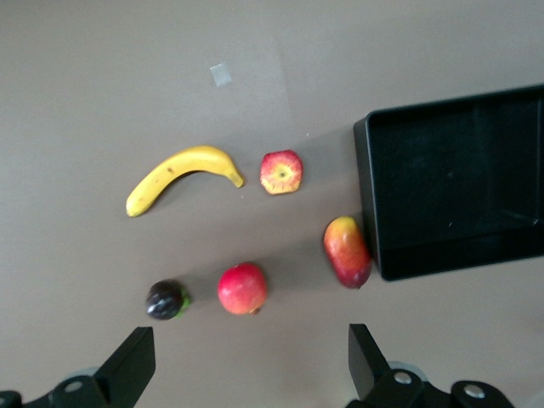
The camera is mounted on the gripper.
With the picture turned half a revolution, where would the gripper lie relative to the banana, left or right?
[1] right
[2] left
Answer:
[2]
In the camera's view, which way, right or left, should the banana be pushed to move it away from the gripper?
[1] right
[2] left
Answer:
[2]
